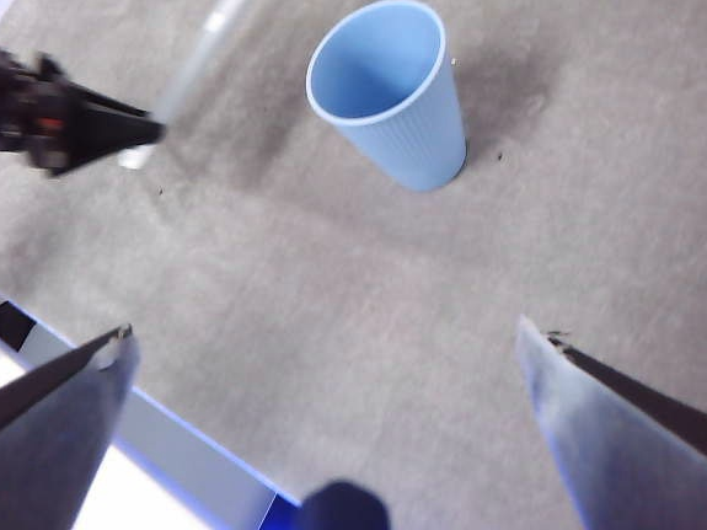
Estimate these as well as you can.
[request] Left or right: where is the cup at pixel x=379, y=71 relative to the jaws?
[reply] Easy: right.
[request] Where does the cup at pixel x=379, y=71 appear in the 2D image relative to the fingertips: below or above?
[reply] In the 2D image, the cup at pixel x=379, y=71 is above the fingertips.
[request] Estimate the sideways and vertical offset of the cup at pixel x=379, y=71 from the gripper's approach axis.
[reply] Go 1.2 inches to the right and 1.6 inches up.
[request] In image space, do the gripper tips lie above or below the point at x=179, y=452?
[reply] In the 2D image, the gripper tips are above the point at x=179, y=452.
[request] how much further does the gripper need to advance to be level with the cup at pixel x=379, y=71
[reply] Estimated 10.2 inches.
